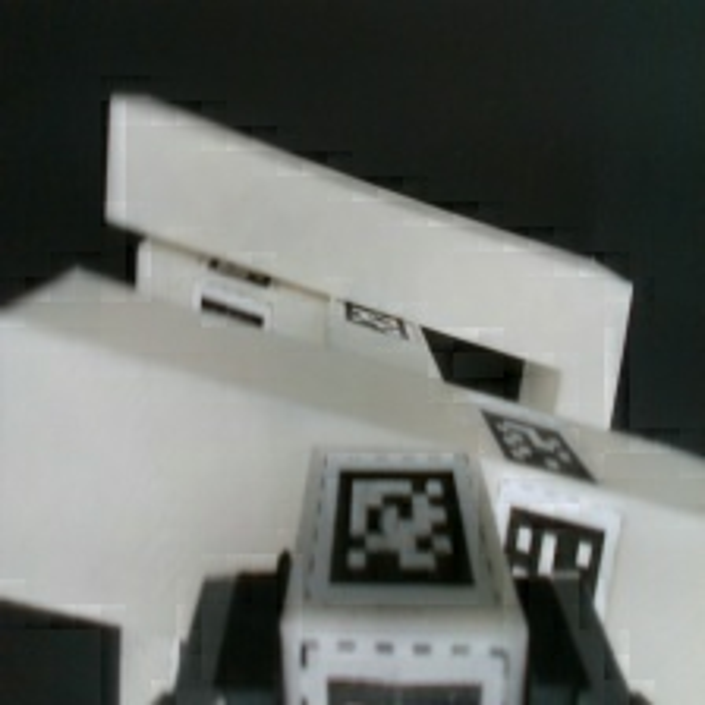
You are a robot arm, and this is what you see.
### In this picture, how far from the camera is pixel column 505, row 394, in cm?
Maybe 19.4 centimetres.

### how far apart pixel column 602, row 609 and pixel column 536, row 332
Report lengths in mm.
About 69 millimetres.

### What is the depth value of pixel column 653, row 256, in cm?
19.3 centimetres or so.

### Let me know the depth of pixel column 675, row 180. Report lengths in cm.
I'd say 19.0 centimetres.

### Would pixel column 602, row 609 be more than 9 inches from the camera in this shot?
no

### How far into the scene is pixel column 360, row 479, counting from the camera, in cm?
The depth is 8.2 centimetres.

